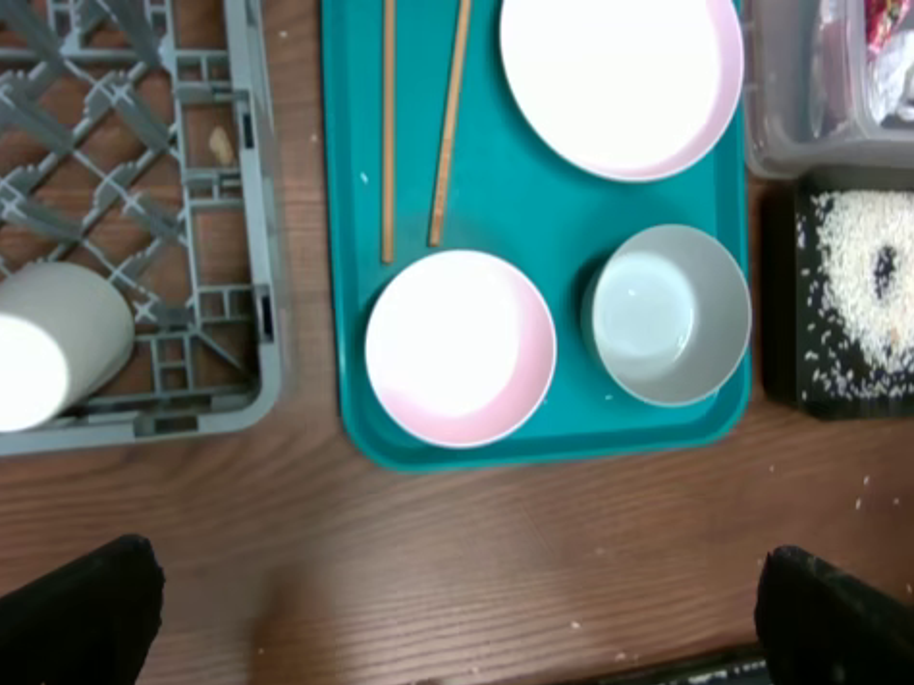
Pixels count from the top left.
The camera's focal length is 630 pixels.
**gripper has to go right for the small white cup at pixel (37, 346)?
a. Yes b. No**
b

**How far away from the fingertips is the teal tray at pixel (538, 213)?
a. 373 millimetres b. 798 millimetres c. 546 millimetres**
a

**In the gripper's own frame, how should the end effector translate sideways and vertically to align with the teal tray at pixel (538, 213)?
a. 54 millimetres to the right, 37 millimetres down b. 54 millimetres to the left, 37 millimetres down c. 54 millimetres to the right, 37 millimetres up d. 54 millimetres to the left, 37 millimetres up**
a

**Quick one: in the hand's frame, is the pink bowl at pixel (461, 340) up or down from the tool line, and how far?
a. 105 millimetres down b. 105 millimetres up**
a

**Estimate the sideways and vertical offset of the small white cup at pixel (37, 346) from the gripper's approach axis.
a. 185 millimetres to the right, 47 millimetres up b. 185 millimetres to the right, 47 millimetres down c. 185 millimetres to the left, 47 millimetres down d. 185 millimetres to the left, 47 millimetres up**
c

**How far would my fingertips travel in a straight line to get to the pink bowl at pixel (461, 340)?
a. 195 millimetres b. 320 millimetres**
b

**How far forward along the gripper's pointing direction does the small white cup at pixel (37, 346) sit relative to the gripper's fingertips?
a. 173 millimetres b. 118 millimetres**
a

